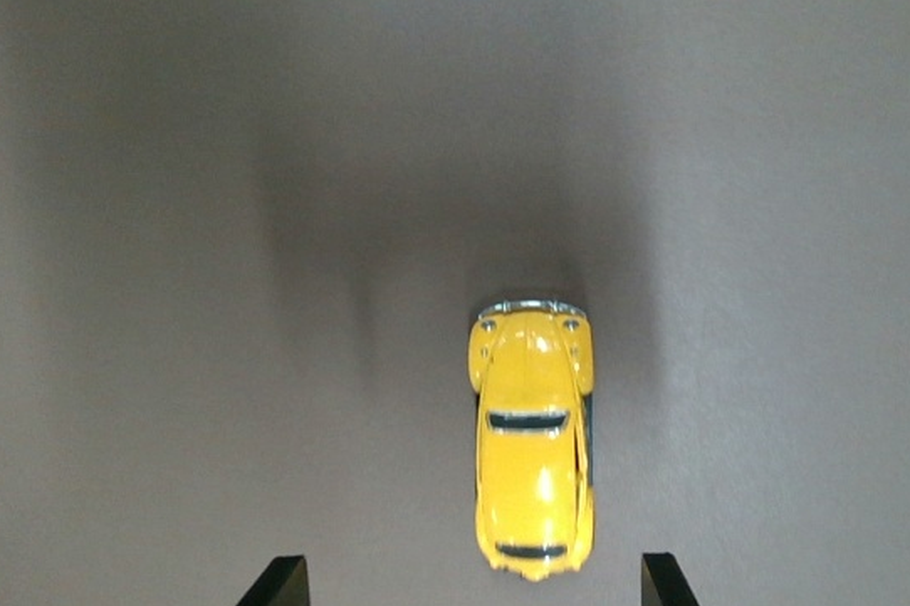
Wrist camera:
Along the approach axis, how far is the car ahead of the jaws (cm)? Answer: 6.0
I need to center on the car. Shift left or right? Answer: right
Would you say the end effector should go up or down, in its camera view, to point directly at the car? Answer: up
